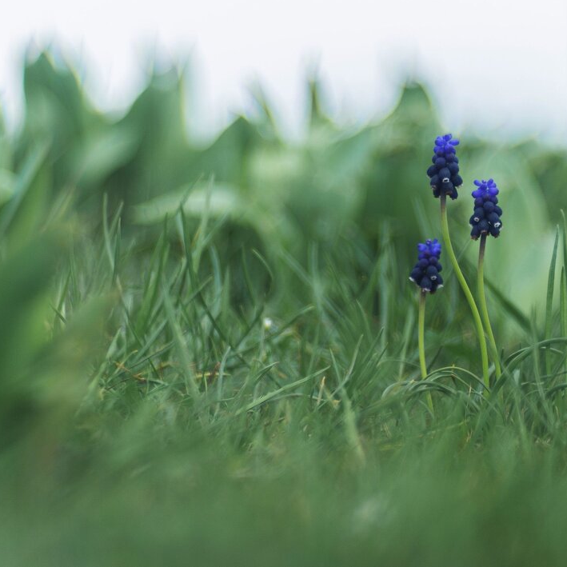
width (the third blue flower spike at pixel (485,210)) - 0.016 m
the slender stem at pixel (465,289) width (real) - 0.004 m
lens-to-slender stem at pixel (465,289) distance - 0.710 m
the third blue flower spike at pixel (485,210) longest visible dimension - 0.030 m
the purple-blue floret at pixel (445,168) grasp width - 0.016 m
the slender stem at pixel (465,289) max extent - 0.109 m
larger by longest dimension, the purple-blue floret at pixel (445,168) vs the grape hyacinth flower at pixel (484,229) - the grape hyacinth flower
